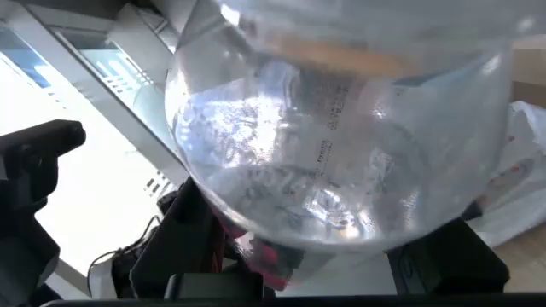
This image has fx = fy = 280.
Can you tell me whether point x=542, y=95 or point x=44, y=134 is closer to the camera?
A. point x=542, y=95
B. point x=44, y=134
B.
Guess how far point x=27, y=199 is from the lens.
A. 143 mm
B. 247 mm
B.
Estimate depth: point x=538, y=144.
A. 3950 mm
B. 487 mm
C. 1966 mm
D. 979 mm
B.
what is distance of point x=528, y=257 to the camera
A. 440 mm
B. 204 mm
A.
